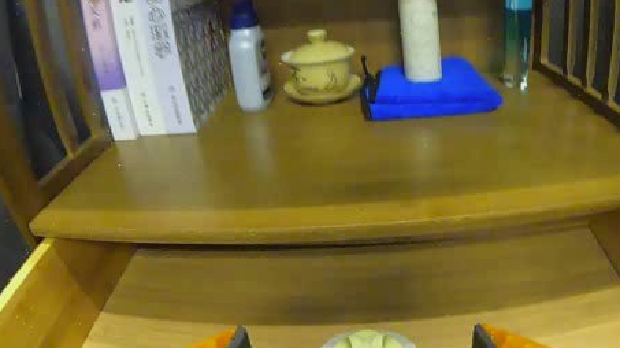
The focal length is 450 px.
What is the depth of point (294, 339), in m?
0.33
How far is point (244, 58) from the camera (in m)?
0.47
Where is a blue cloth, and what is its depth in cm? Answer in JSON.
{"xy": [445, 97], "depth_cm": 45.0}
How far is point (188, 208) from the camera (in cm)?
31.8
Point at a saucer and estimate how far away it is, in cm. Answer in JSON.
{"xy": [305, 97], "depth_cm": 50.0}
